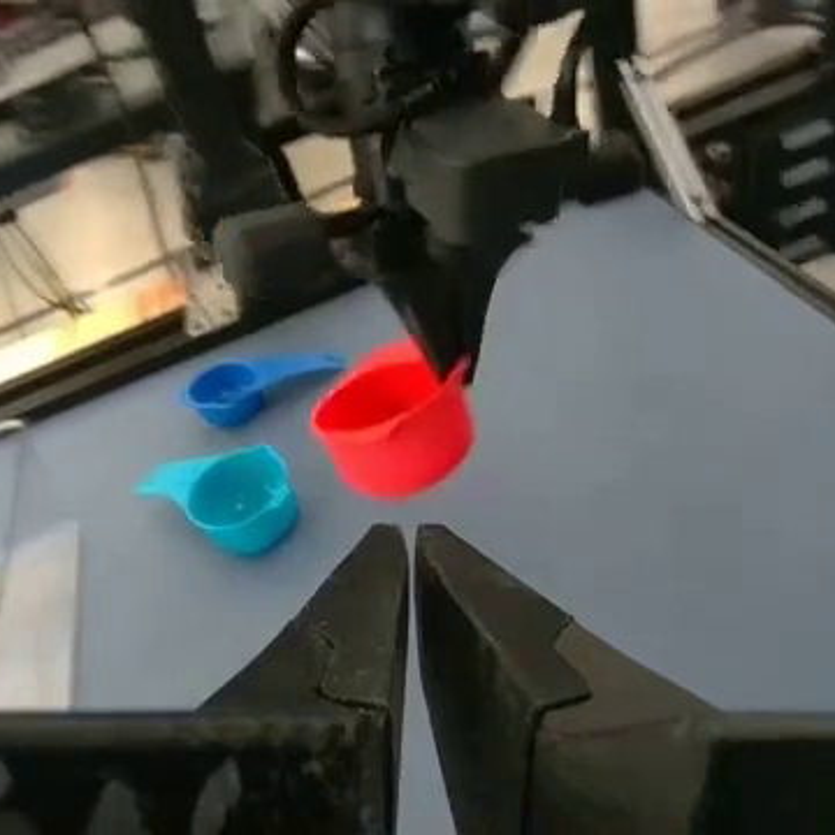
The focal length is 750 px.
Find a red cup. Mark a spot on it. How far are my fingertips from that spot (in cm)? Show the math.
Where the fingertips would meet: pixel (410, 556), depth ≈ 11.0 cm
Red cup: pixel (395, 430), depth ≈ 33.0 cm
Ahead = object depth - fingertip depth = 33.0 - 11.0 = 22.0 cm
Right of the fingertips ≈ 1.4 cm
Down from the fingertips ≈ -1.7 cm
Straight-line distance = √(ahead² + right² + down²) = √(22.0² + 1.4² + (-1.7)²) = 22.1 cm
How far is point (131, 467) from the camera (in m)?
0.636
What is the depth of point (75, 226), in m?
3.577
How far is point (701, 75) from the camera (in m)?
0.774
